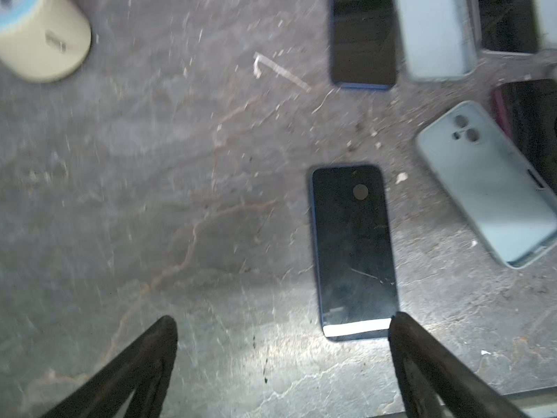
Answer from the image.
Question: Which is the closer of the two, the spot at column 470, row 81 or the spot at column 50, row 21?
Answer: spot at column 50, row 21

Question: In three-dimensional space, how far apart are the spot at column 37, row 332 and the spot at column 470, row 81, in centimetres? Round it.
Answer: 48

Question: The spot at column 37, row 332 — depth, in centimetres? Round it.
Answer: 21

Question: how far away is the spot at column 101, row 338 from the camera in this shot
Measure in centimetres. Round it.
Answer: 21

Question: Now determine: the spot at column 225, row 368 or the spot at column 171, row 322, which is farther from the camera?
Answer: spot at column 225, row 368

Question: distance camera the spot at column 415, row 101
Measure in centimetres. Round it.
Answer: 24

